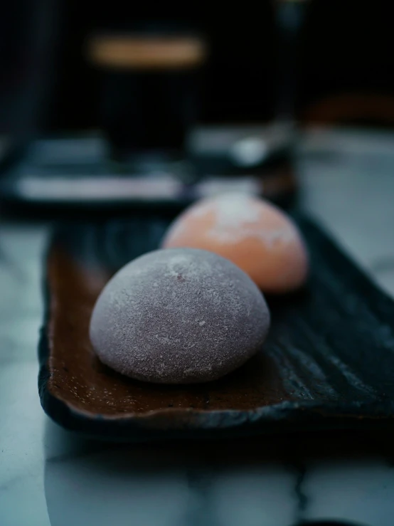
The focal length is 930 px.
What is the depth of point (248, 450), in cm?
27.4
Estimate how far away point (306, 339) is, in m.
0.320
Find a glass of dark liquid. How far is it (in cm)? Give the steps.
Location: (147, 90)
Edges: (146, 153), (148, 32)
Span in pixels = sqrt((148 - 146)**2 + (153 - 32)**2) = 121 px
True span ~ 6.2 cm
Depth = focal length * true span / span in pixels = 930 * 6.2 / 121 = 47.7 cm
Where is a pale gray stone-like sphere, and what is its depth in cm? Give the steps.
Location: (179, 318)
Edges: (91, 325), (267, 309)
Span in pixels = sqrt((267 - 91)**2 + (325 - 309)**2) = 177 px
True span ~ 5.5 cm
Depth = focal length * true span / span in pixels = 930 * 5.5 / 177 = 28.9 cm
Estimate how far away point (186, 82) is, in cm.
47.8
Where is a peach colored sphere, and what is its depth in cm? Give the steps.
Location: (245, 239)
Edges: (183, 212), (306, 265)
Span in pixels = sqrt((306 - 183)**2 + (265 - 212)**2) = 134 px
True span ~ 5.1 cm
Depth = focal length * true span / span in pixels = 930 * 5.1 / 134 = 35.4 cm
